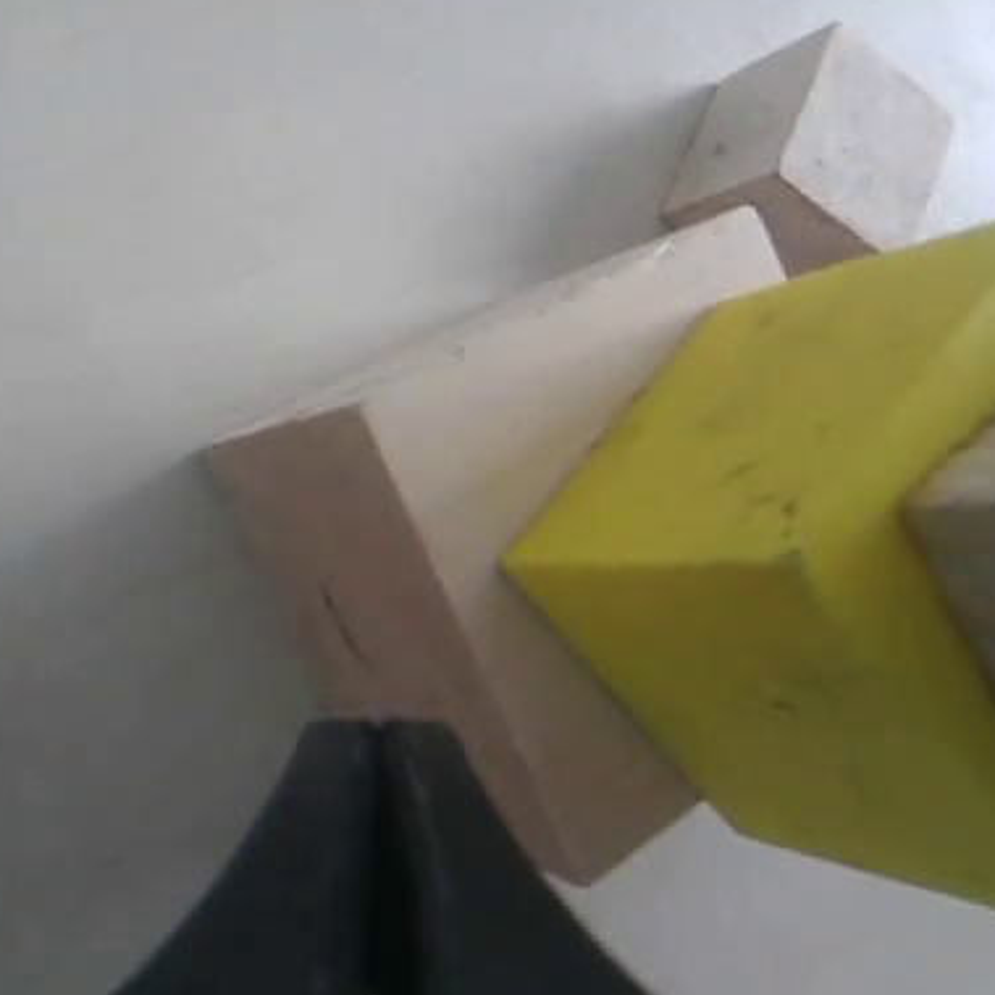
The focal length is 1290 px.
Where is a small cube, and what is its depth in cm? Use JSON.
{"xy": [812, 137], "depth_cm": 26.9}
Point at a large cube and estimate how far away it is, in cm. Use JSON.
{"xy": [434, 534], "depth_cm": 18.3}
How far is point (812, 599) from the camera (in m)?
0.134
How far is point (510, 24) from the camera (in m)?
0.287
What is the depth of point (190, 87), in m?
0.256
